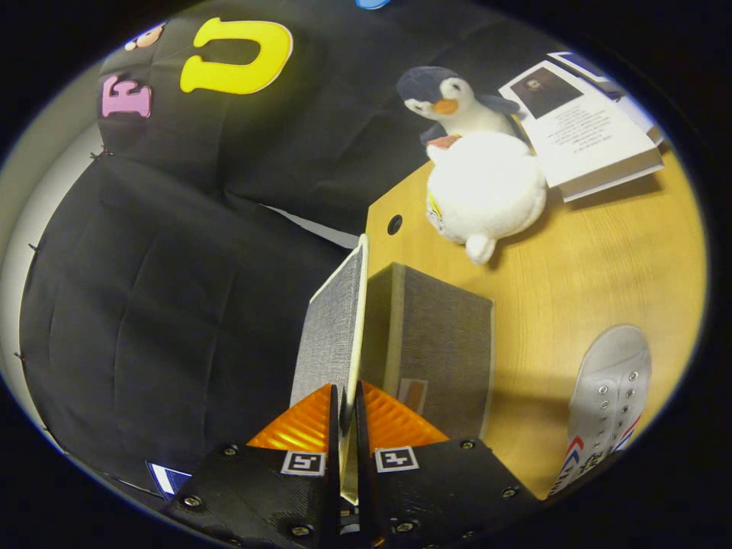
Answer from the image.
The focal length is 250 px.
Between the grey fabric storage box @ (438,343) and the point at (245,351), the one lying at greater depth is the point at (245,351).
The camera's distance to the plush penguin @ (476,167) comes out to 25.1 cm.
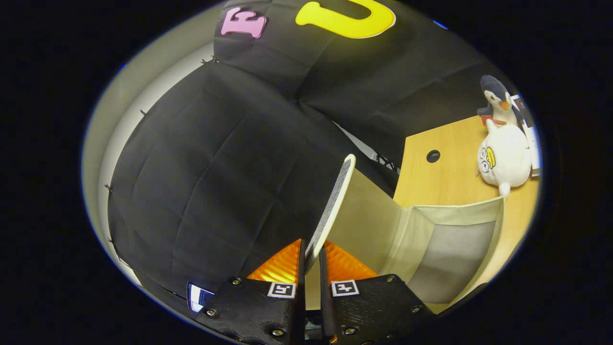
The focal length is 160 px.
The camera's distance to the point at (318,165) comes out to 85.8 cm.
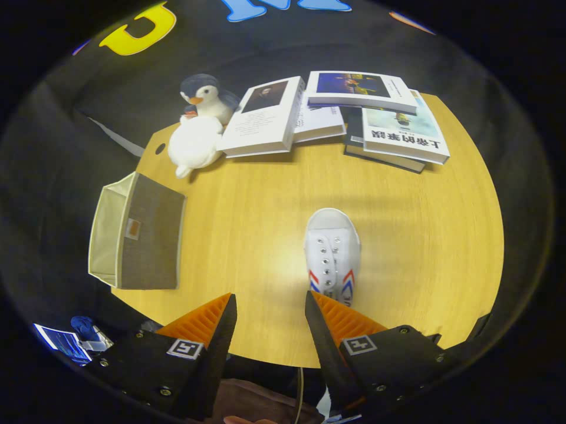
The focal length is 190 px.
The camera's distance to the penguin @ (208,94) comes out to 35.4 cm.
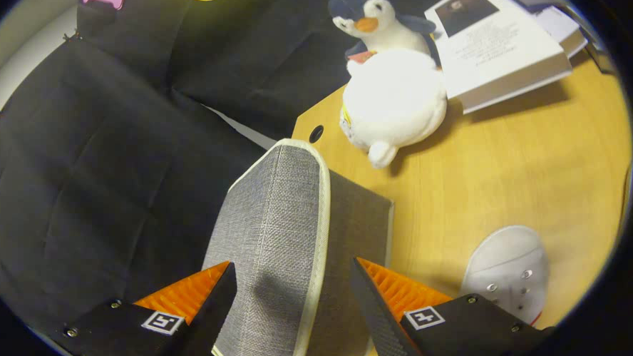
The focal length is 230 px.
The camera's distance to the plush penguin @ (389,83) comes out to 27.0 cm.
